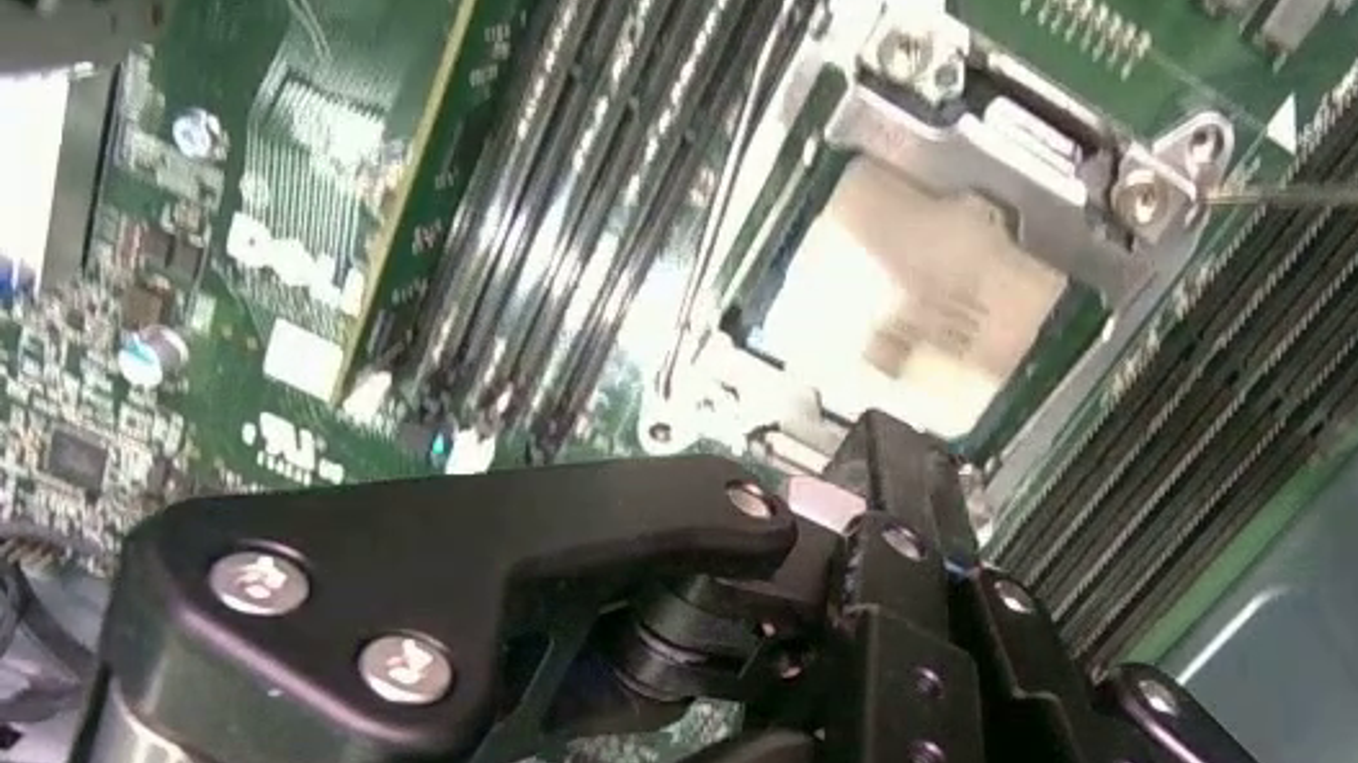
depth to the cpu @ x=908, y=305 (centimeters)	18
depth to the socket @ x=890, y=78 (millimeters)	165
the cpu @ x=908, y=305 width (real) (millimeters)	45
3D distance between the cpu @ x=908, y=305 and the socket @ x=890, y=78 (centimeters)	4
